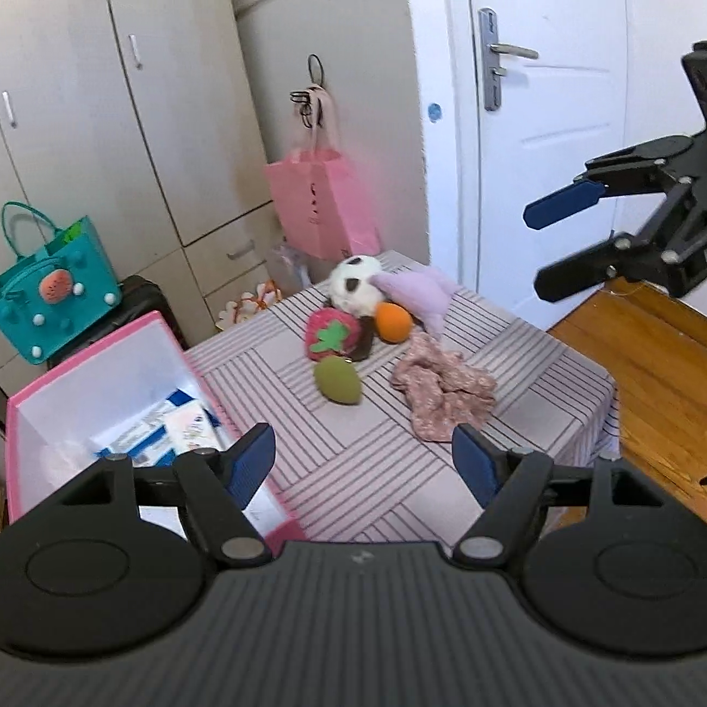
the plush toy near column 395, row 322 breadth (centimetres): 4.3
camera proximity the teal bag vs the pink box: pink box
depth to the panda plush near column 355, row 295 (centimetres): 47.0
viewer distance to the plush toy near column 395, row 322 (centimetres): 45.4
